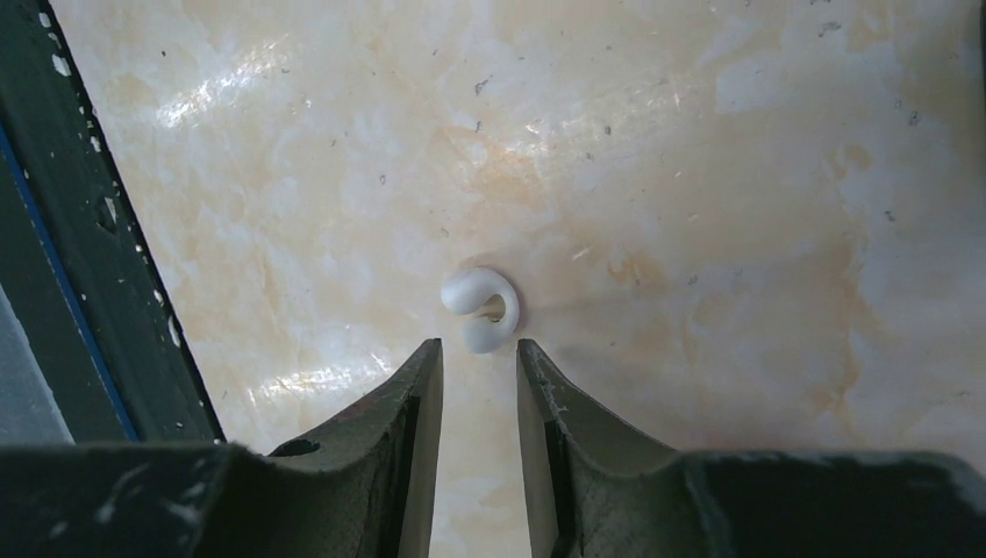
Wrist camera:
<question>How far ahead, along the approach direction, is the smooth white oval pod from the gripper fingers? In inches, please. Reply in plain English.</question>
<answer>Still 0.9 inches.</answer>
